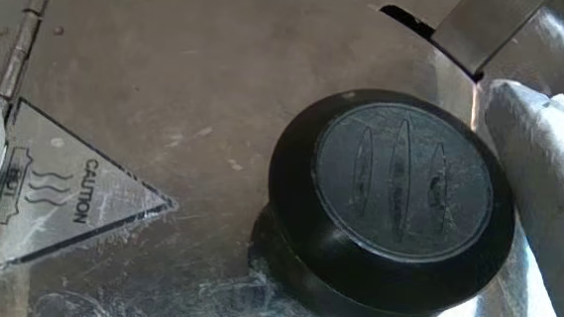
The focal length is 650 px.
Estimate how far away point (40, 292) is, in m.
0.130
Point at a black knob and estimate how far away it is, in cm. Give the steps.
Position in the image: (386, 223)
Edges: (269, 188), (511, 238)
Apparent size = √((511 - 269)² + (238 - 188)²) = 247 px
Actual size ≈ 4.4 cm
Depth = focal length · actual size / apparent size = 650 · 4.4 / 247 = 11.6 cm
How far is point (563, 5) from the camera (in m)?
0.176
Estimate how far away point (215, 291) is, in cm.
13.1
